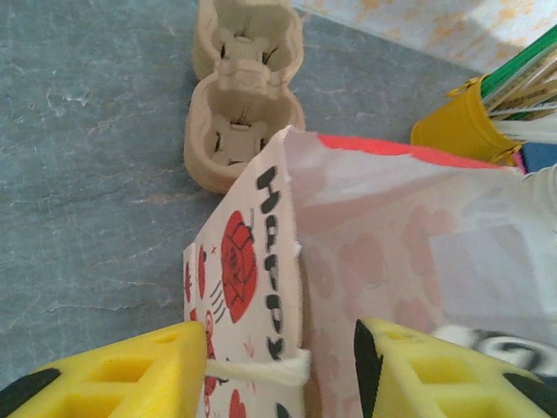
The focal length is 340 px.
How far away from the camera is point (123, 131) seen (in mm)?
350

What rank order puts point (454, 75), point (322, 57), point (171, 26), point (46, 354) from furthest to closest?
point (454, 75), point (322, 57), point (171, 26), point (46, 354)

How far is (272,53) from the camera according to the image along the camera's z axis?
371 millimetres

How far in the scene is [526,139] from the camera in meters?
0.39

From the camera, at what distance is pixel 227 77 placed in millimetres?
316

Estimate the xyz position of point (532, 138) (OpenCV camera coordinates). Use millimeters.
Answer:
(293, -81, 385)

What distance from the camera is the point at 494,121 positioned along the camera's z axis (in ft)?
1.38

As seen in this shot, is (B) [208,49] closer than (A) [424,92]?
Yes

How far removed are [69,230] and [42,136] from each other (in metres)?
0.10

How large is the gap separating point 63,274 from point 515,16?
0.72m

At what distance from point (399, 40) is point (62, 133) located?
51.6 centimetres

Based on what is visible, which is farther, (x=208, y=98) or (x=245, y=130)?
(x=245, y=130)

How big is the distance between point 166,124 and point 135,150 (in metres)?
0.04

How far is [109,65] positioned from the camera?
0.36 m

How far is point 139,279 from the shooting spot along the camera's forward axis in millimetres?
319

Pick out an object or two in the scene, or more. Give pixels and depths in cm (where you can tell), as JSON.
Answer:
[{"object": "string handle", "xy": [257, 370]}, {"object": "cardboard carrier", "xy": [244, 122], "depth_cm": 35.1}]

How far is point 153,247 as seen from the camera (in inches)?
13.05

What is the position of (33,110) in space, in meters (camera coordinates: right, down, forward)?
(-0.230, -0.095, 0.324)
